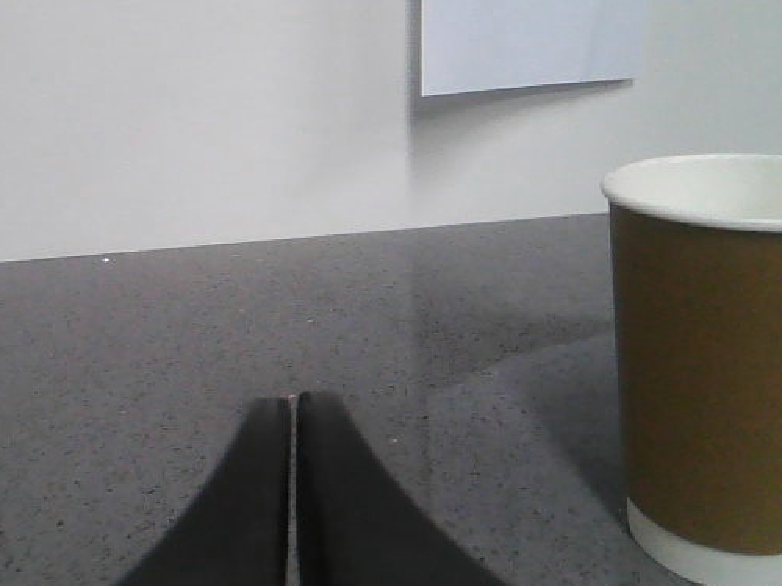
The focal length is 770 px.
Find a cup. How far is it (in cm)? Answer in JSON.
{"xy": [706, 225], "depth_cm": 21.9}
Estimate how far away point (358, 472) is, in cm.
9.0
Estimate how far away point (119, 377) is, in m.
0.428
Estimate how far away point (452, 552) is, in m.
0.075
